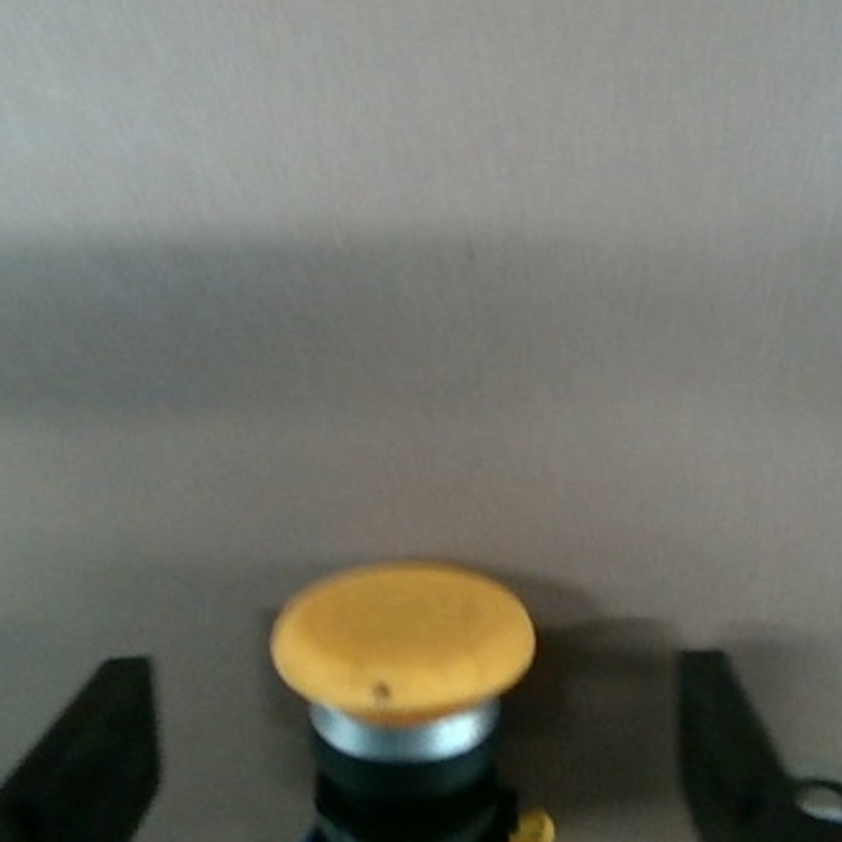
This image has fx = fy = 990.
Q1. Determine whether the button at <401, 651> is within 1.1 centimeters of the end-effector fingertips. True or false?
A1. false

